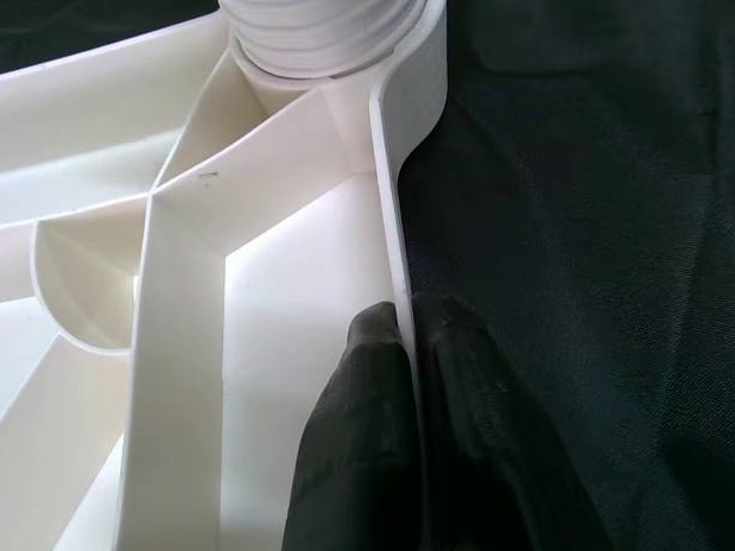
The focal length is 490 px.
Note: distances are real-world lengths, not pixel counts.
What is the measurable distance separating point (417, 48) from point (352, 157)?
0.04 m

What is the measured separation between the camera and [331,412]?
0.215 ft

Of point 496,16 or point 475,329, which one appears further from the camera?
point 496,16

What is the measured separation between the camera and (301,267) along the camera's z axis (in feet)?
0.47

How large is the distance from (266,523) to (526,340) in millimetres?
78

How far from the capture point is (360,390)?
0.216ft

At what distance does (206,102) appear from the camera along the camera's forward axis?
0.492ft

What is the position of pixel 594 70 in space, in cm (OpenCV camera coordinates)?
(7.0, -6.4, 14.9)

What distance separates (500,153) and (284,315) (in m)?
0.08

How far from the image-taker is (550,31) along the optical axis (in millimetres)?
157

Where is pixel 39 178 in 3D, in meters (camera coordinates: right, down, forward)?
(-0.131, -0.039, 0.192)

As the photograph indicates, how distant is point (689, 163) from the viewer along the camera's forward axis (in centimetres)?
13.4

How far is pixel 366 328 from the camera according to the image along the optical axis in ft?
0.26

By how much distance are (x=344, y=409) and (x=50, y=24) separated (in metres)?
0.21

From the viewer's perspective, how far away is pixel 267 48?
11.8 centimetres

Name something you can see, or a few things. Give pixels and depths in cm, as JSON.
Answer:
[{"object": "ribbed corner socket", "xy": [328, 26], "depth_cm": 10.8}]

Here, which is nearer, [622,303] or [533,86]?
[622,303]

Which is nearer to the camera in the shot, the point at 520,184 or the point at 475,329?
the point at 475,329
